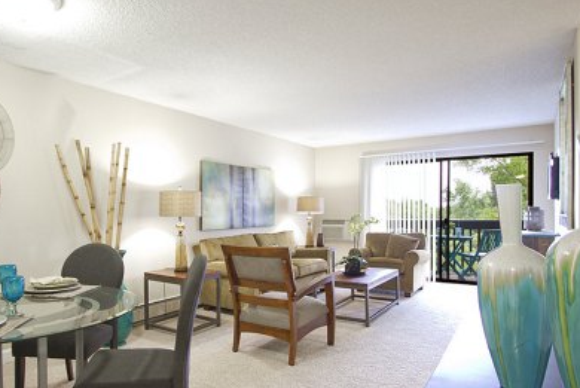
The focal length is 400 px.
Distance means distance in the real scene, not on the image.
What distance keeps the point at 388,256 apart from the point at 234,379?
3.78 meters

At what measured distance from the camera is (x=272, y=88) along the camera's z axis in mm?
3950

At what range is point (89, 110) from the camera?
361cm

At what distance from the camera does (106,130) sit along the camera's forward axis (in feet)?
12.3

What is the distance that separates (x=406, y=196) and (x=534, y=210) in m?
2.87

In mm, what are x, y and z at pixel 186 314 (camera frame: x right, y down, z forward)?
(-456, 526, 1674)

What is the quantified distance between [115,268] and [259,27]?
1.82 meters

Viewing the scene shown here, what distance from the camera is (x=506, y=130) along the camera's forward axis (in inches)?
250

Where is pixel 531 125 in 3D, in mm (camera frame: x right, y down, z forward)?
(3304, -937, 6160)

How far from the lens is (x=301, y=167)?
731 cm

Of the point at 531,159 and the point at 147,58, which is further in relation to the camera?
the point at 531,159

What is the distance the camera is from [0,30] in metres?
2.43

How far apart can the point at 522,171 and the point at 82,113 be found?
7366 mm

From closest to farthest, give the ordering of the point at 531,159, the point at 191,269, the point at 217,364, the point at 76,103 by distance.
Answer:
the point at 191,269 < the point at 217,364 < the point at 76,103 < the point at 531,159

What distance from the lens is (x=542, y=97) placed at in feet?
15.3

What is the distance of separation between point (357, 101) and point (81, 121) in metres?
2.87

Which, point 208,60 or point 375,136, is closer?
point 208,60

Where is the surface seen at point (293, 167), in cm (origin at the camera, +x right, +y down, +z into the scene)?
(2, -46, 708)

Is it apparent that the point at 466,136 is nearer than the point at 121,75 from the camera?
No

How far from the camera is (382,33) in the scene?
9.34 feet

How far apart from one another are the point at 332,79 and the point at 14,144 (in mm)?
2772

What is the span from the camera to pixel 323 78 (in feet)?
12.1

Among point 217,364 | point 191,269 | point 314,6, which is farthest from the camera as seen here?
point 217,364
